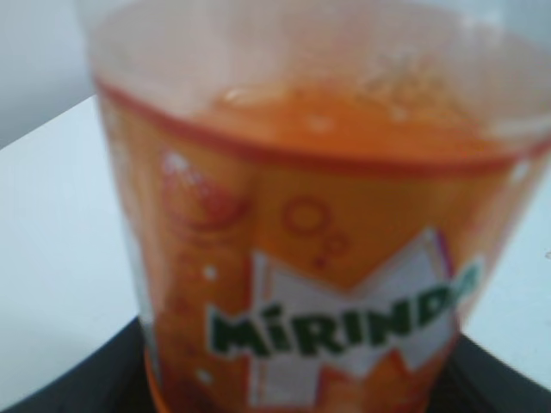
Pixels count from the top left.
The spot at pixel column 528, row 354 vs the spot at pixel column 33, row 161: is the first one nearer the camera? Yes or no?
Yes
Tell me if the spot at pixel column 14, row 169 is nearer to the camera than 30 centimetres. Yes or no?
Yes
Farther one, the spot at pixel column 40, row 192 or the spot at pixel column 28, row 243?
The spot at pixel column 40, row 192
